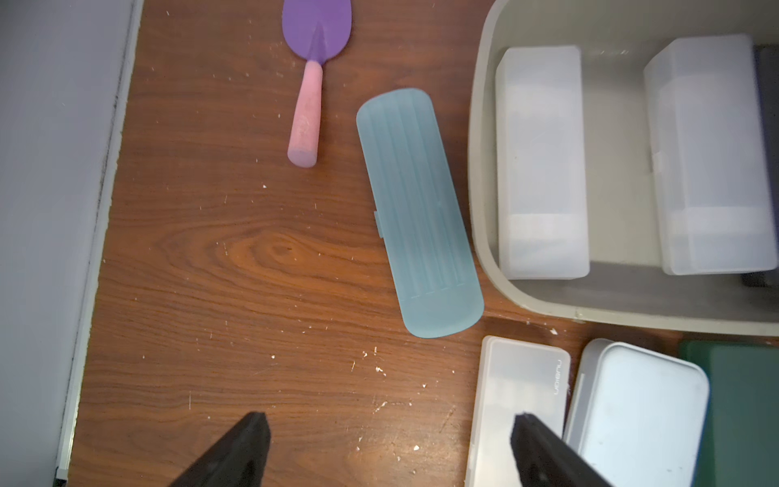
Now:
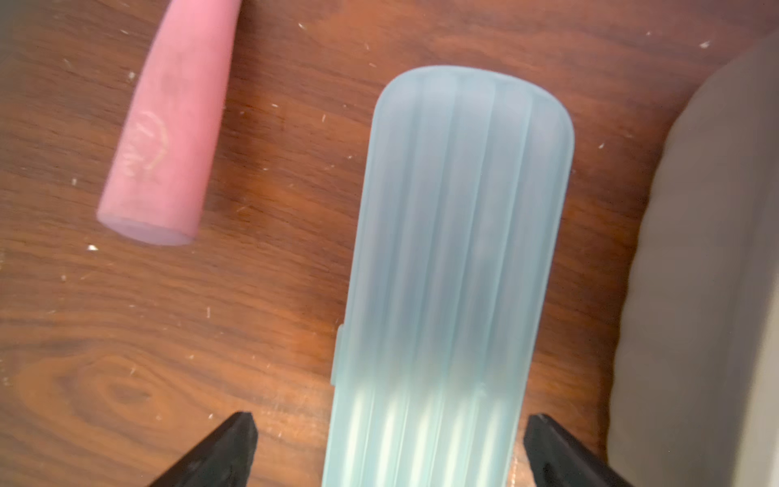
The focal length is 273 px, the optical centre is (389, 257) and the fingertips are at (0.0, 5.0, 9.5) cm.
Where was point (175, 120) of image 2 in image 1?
[310, 118]
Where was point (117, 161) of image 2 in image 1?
[294, 131]
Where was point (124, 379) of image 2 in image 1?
[279, 243]
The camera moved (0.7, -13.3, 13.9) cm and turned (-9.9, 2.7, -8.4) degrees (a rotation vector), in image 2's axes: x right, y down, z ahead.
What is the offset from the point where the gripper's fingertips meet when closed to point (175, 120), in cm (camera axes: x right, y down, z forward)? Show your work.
Match in image 1: (310, 118)
Lens distortion: small
Corrected for the turn = (310, 118) rotated by (9.9, -2.7, 8.4) degrees = (313, 37)
Shift in x = 313 - 175 = 138 px
Pixels from centre = 313 - 389 = -76 px
Depth = (focal length * move right - pixels from centre * move ahead) / shift = (273 * 0.7 - (-76) * 13.9) / 138 = (191.1 - (-1056.4)) / 138 = 1247.5 / 138 = 9.0 cm
Right of the camera: about -7.1 cm
Down from the camera: about -4.3 cm
Offset = (right, down, depth) - fingertips = (-7.1, -4.3, 9.0) - (0.0, 5.0, 9.5) = (-7.1, -9.3, -0.5) cm
If I closed now, would that point be between the fingertips? no
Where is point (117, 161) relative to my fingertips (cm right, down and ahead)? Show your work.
Match in image 1: (294, 131)
Lens distortion: small
Corrected for the turn = (294, 131) rotated by (9.9, -2.7, 8.4) degrees = (294, 49)
Shift in x = 294 - 117 = 177 px
Pixels from centre = 294 - 389 = -95 px
Depth = (focal length * move right - pixels from centre * move ahead) / shift = (273 * 0.7 - (-95) * 13.9) / 177 = (191.1 - (-1320.5)) / 177 = 1511.6 / 177 = 8.5 cm
Right of the camera: about -8.5 cm
Down from the camera: about -2.8 cm
Offset = (right, down, depth) - fingertips = (-8.5, -2.8, 8.5) - (0.0, 5.0, 9.5) = (-8.5, -7.8, -1.0) cm
If I closed now, would that point be between the fingertips? no
